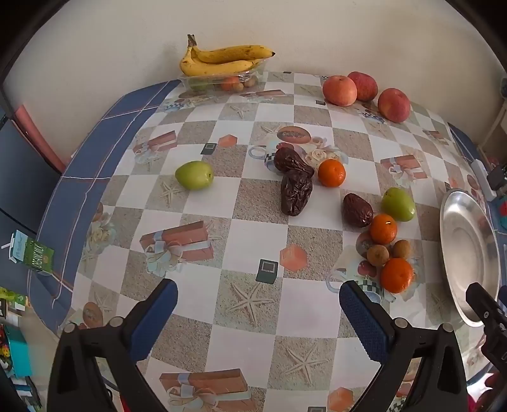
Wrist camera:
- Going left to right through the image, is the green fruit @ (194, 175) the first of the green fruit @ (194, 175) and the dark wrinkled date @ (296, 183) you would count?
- Yes.
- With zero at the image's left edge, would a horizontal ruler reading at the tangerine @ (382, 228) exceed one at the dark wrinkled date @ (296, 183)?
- Yes.
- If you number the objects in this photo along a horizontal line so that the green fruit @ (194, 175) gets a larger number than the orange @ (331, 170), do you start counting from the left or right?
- Right.
